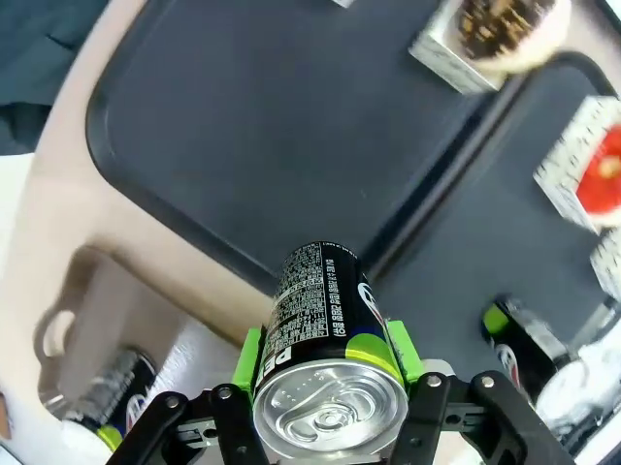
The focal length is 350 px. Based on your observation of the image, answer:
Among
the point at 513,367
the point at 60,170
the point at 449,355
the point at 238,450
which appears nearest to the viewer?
the point at 238,450

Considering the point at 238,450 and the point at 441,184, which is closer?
the point at 238,450

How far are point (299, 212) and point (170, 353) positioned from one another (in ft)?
0.608

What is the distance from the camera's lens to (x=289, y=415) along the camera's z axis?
0.329 feet

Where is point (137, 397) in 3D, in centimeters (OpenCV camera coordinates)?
(-15.2, 14.1, 26.1)

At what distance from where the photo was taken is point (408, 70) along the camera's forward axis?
0.232 m

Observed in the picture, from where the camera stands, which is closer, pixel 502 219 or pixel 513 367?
pixel 513 367

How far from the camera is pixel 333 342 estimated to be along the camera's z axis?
103mm

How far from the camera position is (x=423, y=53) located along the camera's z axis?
0.213 metres

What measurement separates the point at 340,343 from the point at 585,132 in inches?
10.87

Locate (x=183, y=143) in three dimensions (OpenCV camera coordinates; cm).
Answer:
(-9.5, -7.1, 24.8)

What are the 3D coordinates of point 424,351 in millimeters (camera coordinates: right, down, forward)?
(107, 107, 307)

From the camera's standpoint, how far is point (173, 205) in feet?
0.863

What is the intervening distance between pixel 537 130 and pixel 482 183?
0.234 feet

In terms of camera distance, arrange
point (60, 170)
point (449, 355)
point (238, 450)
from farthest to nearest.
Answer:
1. point (449, 355)
2. point (60, 170)
3. point (238, 450)

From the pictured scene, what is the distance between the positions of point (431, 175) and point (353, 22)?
13.0cm

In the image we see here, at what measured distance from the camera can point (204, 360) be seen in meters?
0.309

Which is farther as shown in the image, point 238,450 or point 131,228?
point 131,228

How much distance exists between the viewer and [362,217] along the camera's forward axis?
0.876ft

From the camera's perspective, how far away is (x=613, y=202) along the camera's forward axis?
7.33 inches

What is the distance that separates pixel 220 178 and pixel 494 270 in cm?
24.3

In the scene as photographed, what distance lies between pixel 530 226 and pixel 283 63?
0.806ft

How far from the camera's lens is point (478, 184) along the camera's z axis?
0.849 ft
